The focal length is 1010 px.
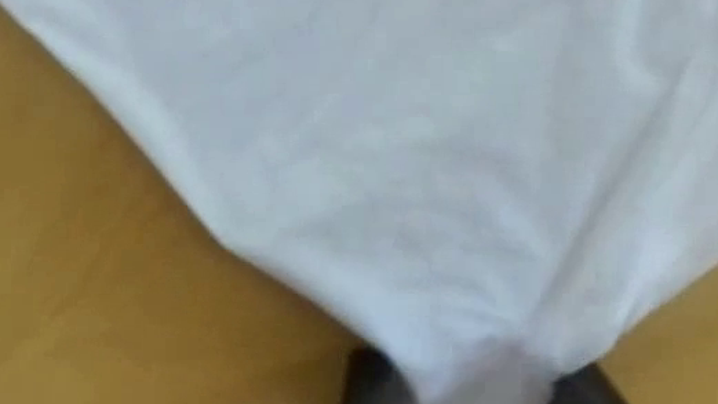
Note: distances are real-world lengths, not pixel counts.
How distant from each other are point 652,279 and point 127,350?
0.275 feet

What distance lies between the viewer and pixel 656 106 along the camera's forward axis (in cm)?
15.6

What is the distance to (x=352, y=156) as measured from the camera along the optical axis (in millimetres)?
152

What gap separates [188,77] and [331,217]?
2.9cm

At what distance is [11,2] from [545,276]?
0.089 metres

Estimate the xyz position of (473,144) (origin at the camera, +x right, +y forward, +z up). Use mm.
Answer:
(17, 154, 8)

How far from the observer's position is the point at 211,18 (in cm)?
14.3

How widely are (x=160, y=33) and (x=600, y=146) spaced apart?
6.7 cm

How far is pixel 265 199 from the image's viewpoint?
15.1cm

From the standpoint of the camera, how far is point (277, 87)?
14.7cm

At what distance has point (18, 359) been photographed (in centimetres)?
15.5

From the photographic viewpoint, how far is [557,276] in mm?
161

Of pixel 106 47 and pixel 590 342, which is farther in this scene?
pixel 590 342

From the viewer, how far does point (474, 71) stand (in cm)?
15.1

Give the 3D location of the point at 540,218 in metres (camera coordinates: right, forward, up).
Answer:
(0.028, 0.158, -0.003)

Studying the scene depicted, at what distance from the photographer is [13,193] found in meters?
0.148

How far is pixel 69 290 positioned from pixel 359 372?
0.153 feet

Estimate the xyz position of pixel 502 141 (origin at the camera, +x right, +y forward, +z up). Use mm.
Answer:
(21, 154, 9)

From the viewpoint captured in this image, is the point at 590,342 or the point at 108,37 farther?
the point at 590,342
